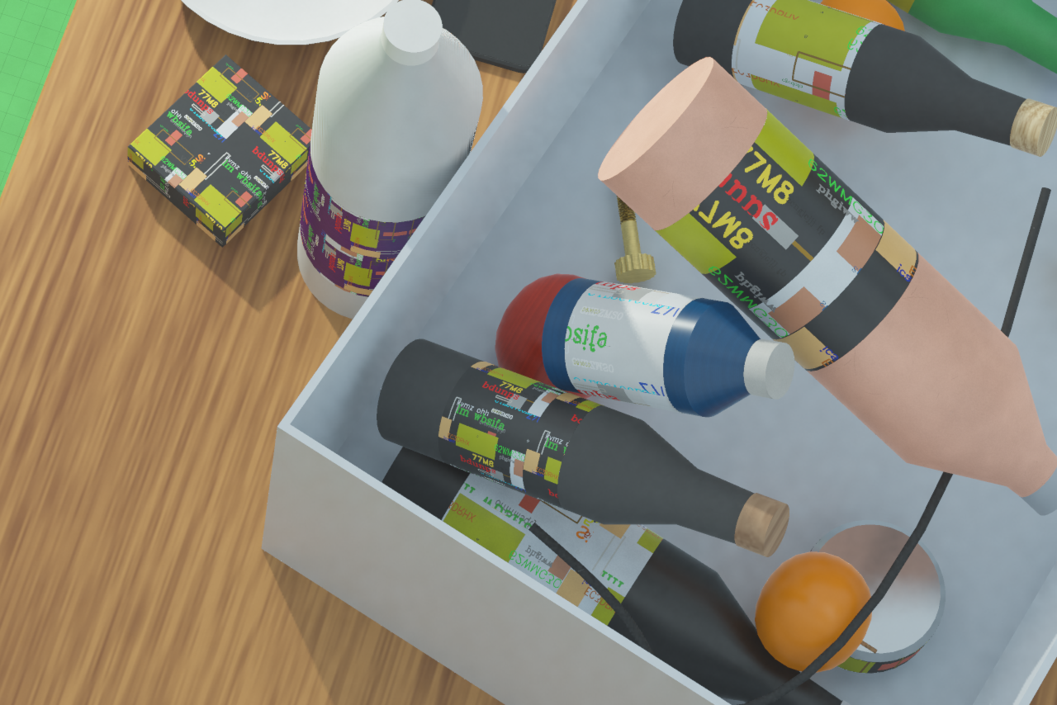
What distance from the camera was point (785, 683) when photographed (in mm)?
1736

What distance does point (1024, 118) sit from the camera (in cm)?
181.6

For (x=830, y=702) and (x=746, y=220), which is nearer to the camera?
(x=746, y=220)

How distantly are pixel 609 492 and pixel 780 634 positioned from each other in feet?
0.486

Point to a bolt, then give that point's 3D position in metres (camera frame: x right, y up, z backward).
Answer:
(633, 258), at (0.063, 0.056, -1.886)

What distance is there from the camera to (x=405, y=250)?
166.2cm

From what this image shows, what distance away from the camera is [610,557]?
1764 millimetres

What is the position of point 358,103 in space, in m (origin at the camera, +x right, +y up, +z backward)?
(-0.088, 0.130, -1.647)

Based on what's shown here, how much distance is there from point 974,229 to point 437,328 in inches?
13.38

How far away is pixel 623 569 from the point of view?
69.38 inches

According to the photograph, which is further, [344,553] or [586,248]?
[586,248]

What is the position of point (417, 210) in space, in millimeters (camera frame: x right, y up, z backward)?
(-61, 77, -1729)

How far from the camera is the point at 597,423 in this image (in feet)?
5.533

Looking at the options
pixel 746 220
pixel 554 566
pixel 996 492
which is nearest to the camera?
pixel 746 220

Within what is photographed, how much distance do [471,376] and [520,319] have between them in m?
0.108

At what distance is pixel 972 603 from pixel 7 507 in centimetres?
56.6

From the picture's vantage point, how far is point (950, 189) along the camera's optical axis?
195.3 centimetres

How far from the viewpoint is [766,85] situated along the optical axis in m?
1.881
